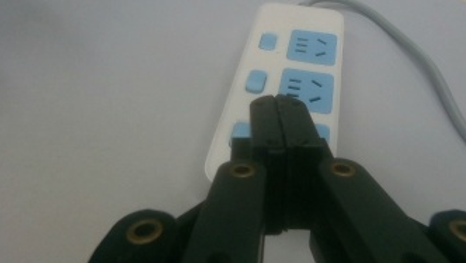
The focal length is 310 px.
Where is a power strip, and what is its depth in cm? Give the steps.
Position in the image: (291, 61)
Edge pixels: (230, 90), (338, 98)
Size in the image = sqrt((338 - 230)^2 + (98 - 90)^2) = 108 px
True size: about 7.0 cm
Depth = focal length * true size / size in the image = 310 * 7.0 / 108 = 20.1 cm
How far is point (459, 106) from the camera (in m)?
0.225
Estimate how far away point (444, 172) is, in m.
0.194
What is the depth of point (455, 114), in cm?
21.5
